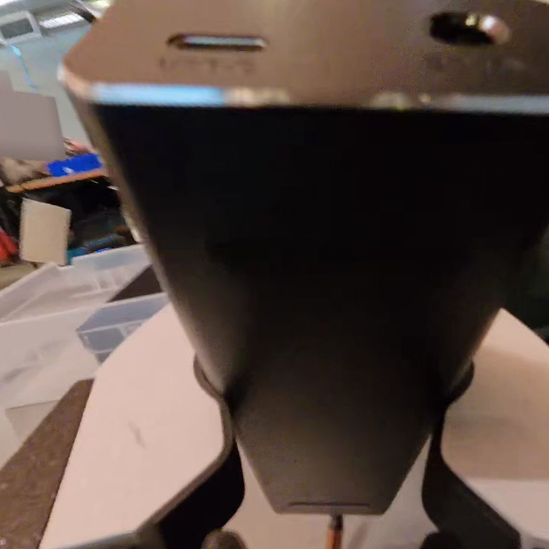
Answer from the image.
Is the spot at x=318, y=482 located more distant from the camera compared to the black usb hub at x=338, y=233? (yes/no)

Yes

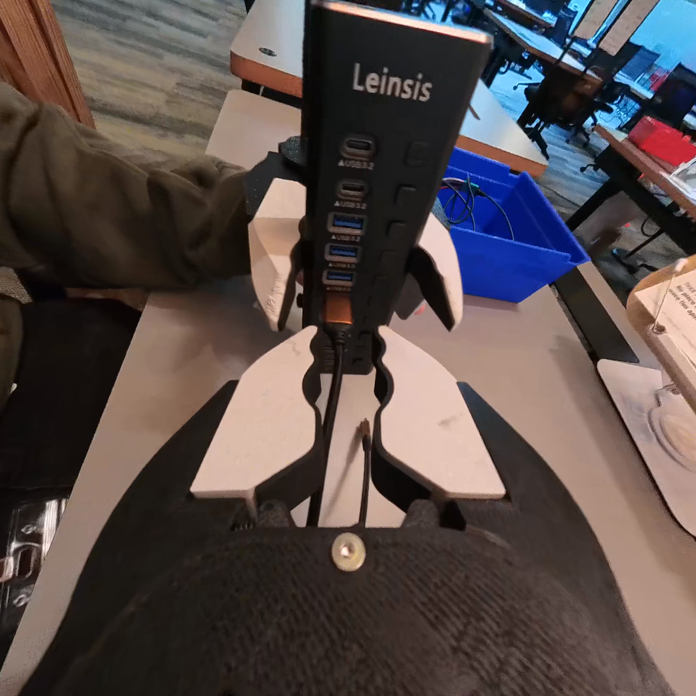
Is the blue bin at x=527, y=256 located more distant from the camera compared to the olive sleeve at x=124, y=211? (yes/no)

Yes

